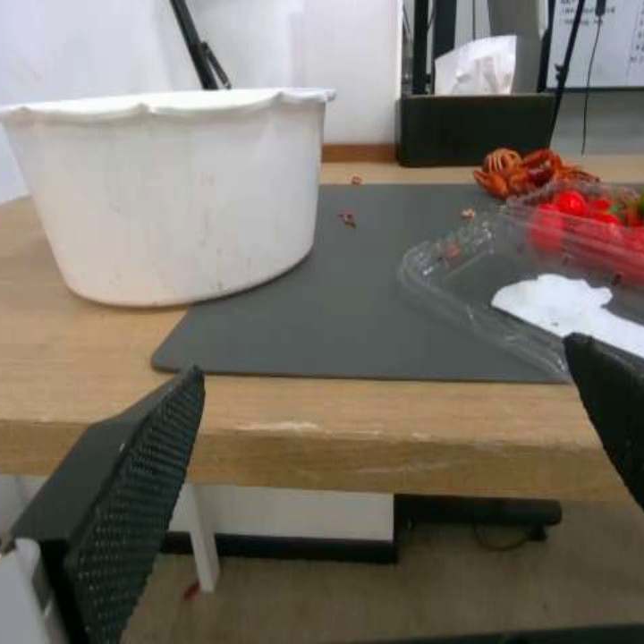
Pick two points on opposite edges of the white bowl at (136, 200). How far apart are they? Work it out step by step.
Real size ≈ 17.7 cm
Edges: (36, 208), (317, 188)
Size in the image = √((317 − 36)² + (208 − 188)²) = 282 px
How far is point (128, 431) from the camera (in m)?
0.087
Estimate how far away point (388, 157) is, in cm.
74.1
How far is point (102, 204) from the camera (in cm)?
23.3
